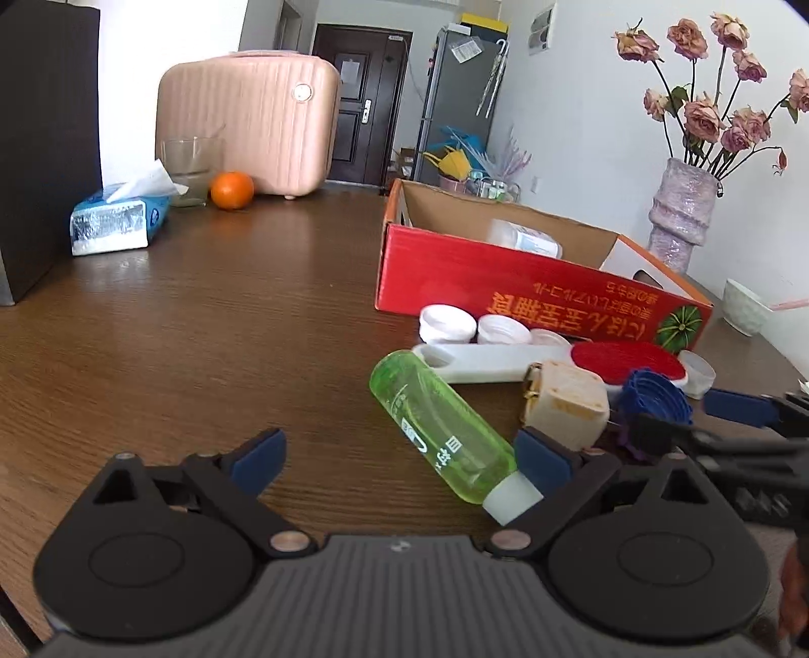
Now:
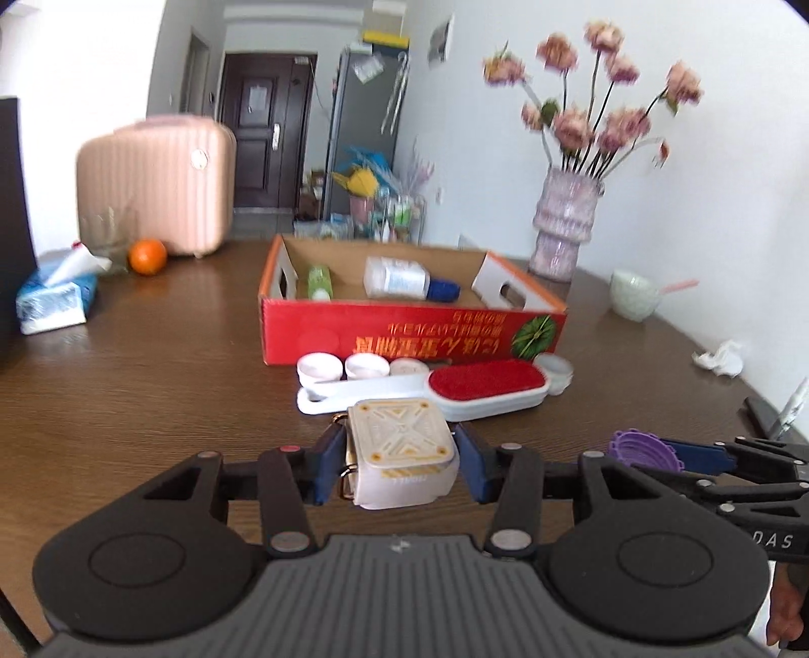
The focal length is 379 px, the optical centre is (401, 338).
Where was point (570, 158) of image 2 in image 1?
[692, 152]
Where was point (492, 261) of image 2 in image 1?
[624, 244]
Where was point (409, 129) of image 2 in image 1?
[506, 116]
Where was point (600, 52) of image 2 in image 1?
[726, 46]
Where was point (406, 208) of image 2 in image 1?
[500, 193]
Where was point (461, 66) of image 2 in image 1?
[564, 54]
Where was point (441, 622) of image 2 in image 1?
on the gripper
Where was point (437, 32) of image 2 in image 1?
[538, 18]
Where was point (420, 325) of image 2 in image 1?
[569, 291]
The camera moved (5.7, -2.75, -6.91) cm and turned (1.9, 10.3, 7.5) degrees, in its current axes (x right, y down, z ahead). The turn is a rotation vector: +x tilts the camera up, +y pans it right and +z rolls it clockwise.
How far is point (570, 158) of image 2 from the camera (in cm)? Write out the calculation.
Same point in image 1: (692, 152)
Lens distortion: too large to triangulate
Estimated depth ≈ 63.4 cm
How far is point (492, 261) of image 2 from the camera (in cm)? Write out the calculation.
Same point in image 1: (624, 244)
Lens distortion: too large to triangulate
Estimated depth ≈ 56.2 cm
